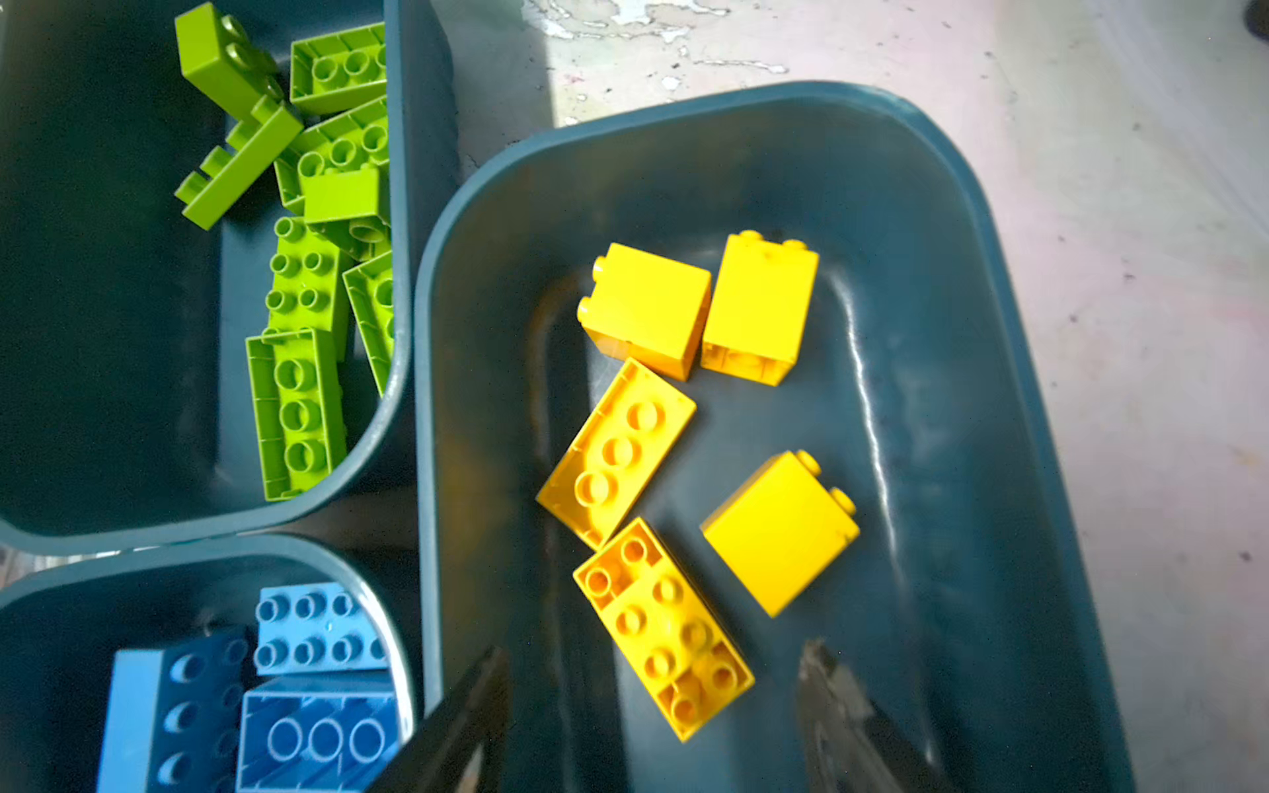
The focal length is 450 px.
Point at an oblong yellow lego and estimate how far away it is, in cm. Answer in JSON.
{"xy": [663, 628], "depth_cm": 15.6}
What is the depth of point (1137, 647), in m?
0.158
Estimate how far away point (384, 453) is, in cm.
13.5
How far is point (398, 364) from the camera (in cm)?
13.2
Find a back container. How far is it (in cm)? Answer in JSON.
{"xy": [755, 104], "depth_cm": 13.1}
